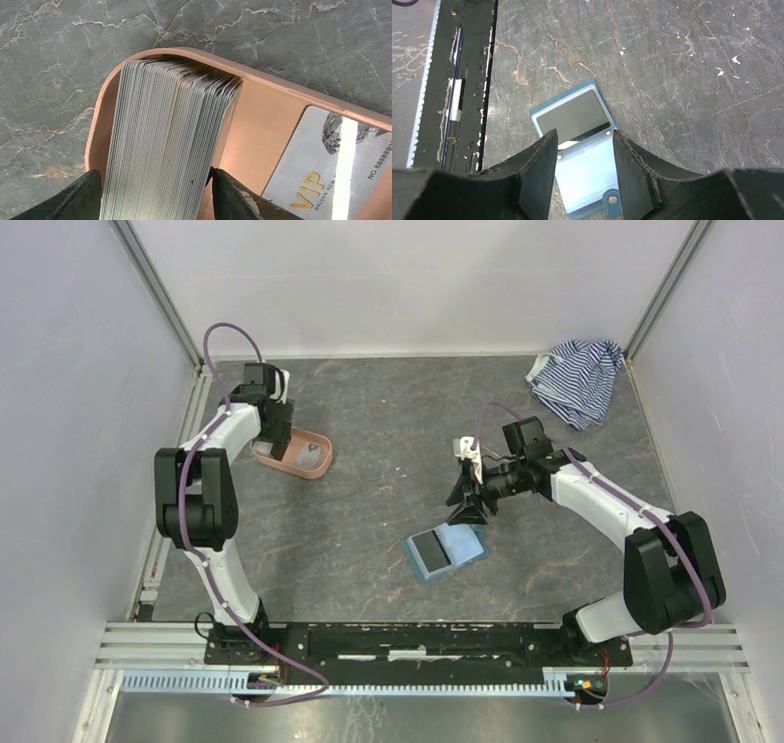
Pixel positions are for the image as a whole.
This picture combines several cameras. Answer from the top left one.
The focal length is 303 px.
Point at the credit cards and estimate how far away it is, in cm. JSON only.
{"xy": [166, 143], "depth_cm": 13.3}
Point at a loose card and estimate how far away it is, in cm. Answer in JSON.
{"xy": [333, 171], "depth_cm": 17.2}
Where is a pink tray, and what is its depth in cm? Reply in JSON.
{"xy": [256, 102], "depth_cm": 17.3}
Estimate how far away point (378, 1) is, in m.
0.147
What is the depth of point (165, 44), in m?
0.178
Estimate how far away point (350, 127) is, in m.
0.163
